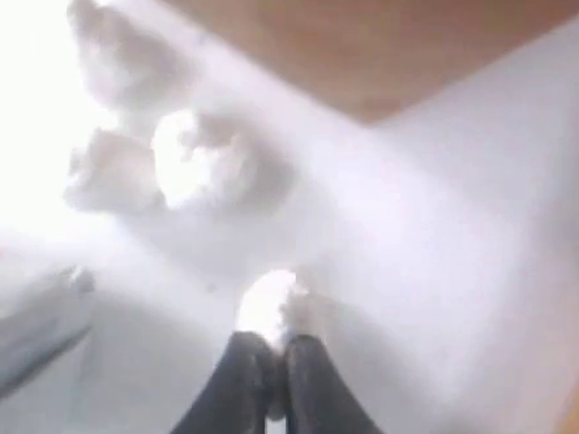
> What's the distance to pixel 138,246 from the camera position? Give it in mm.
About 136 mm
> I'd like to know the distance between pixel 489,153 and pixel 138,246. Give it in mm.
About 74 mm
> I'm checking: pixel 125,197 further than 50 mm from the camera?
Yes
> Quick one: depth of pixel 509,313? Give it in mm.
About 127 mm
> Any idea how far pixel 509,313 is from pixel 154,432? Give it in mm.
About 79 mm
